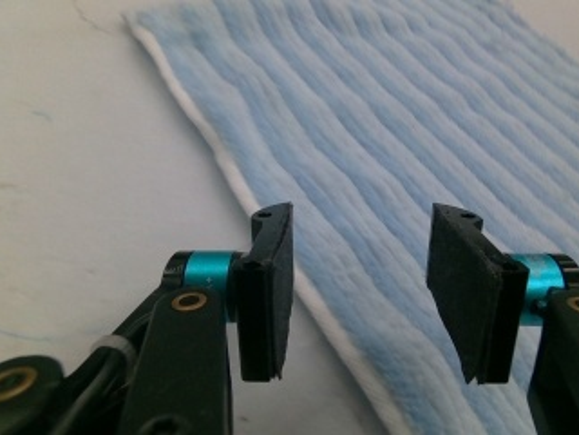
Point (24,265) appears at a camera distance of 122 millimeters.
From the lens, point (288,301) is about 91 millimeters away.
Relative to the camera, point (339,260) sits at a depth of 137 millimeters.
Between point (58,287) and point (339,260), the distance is 86 millimeters.
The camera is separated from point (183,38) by 199 millimeters.
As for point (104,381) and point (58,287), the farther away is point (58,287).
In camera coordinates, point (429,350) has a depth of 121 millimeters.
